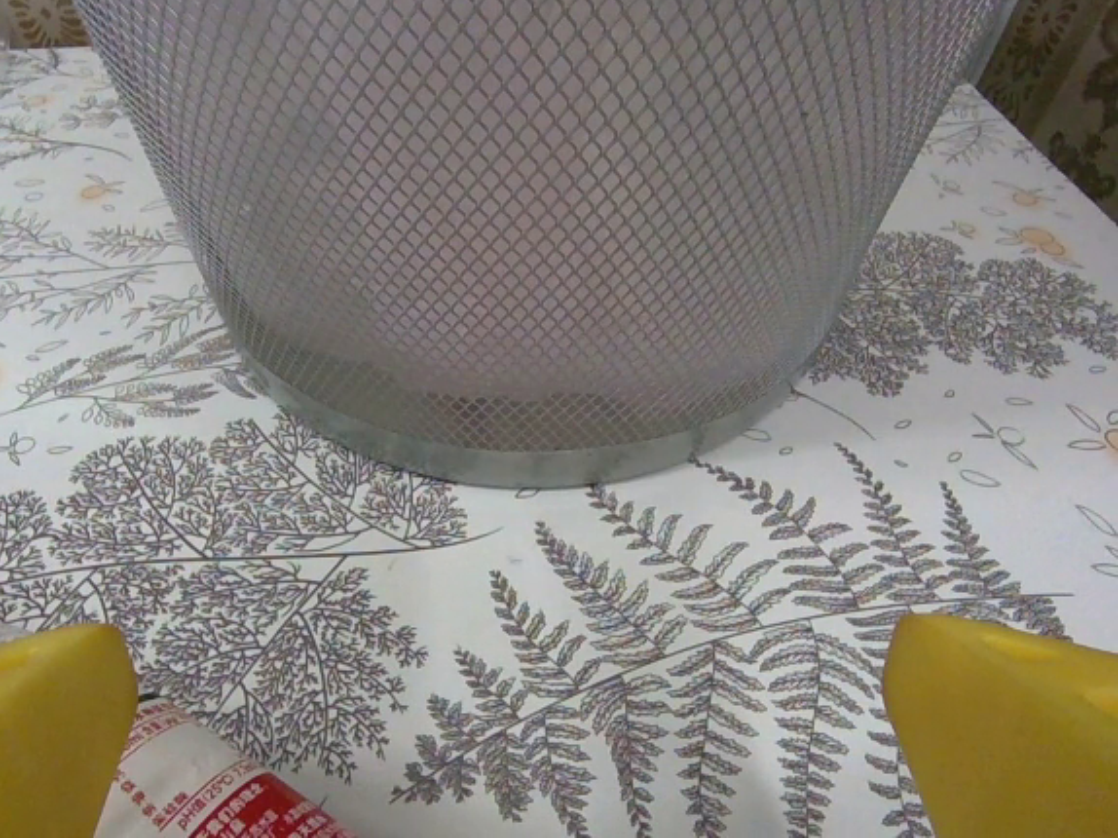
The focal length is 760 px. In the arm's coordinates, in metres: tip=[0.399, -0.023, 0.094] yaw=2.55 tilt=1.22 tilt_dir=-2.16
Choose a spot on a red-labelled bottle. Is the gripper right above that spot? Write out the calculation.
Red-labelled bottle: at (203, 803)
Going straight down, the gripper lands at: (511, 831)
Gap right in the image ≈ -0.047 m
Gap up in the image ≈ -0.005 m (measured parallel to the ground, though from here the point appears above the landing spot)
Image right, in the arm's axes = (cos(yaw), sin(yaw)) = (cos(2.55), sin(2.55)) = (-0.830, 0.558)
Image up, in the arm's axes = (-sin(yaw), cos(yaw)) = (-0.558, -0.830)
Move = gap right · image right + gap up · image up = -0.047 · (-0.830, 0.558) + (-0.005) · (-0.558, -0.830) = (0.042, -0.022) m
New position = tip + move = (0.399, -0.023) + (0.042, -0.022) = (0.441, -0.045) m
Length of the move = √(0.042² + (-0.022)²) = 0.047 m
Lined up (within 0.02 m)? 0.047 ≥ 0.02, so no
